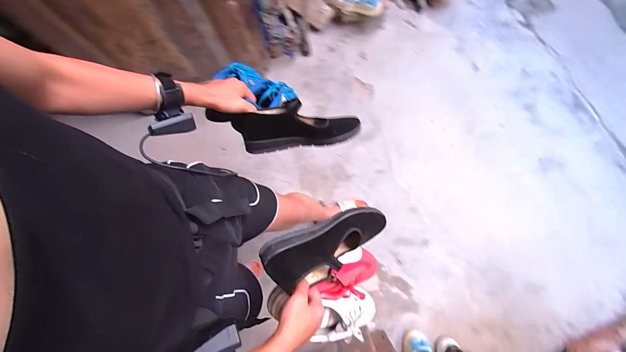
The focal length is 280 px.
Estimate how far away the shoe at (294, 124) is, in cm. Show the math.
Edge pixels: (237, 131), (357, 117)
Real span parallel to the image plane ≈ 24.2 cm
Span in pixels = √((357 - 237)² + (131 - 117)²) = 121 px
Distance = focal length × real span / span in pixels = 280 × 24.2 / 121 = 56.0 cm
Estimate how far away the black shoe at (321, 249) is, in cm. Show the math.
Edge pixels: (266, 273), (383, 213)
Real span parallel to the image plane ≈ 23.3 cm
Span in pixels = √((383 - 266)² + (273 - 213)²) = 131 px
Distance = focal length × real span / span in pixels = 280 × 23.3 / 131 = 49.8 cm
